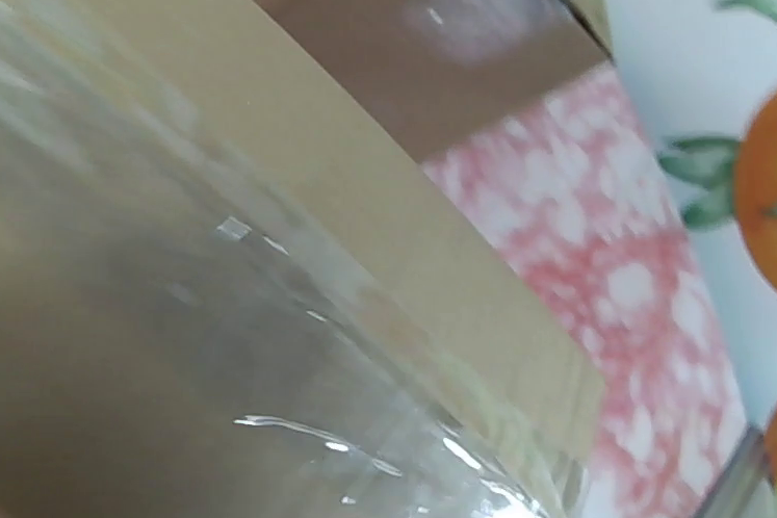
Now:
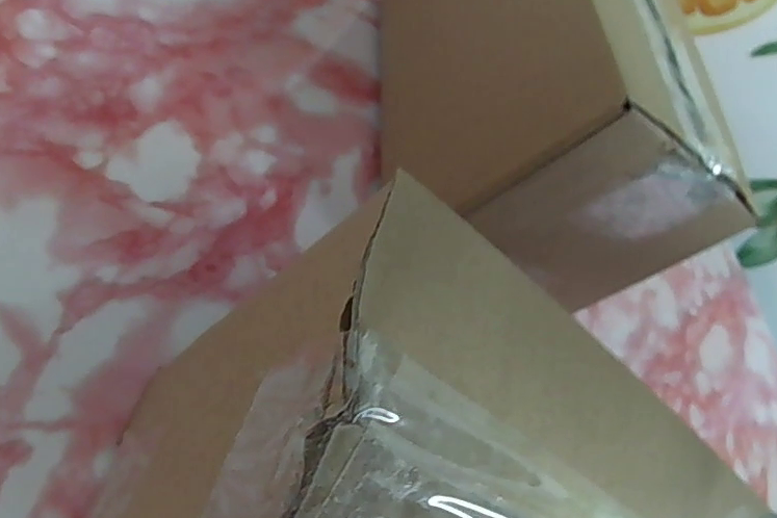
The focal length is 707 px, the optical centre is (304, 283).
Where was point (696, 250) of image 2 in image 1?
[544, 92]
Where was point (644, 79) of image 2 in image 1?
out of view
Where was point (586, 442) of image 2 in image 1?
[177, 51]
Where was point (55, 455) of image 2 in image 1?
out of view
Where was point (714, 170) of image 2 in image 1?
out of view
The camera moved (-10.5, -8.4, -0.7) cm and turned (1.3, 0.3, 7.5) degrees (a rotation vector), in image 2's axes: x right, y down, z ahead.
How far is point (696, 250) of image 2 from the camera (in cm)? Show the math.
In image 1: (544, 92)
Lens distortion: too large to triangulate
Estimated depth ≈ 33.1 cm
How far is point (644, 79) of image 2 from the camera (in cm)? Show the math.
In image 1: out of view, so can't triangulate
Estimated depth ≈ 26.7 cm
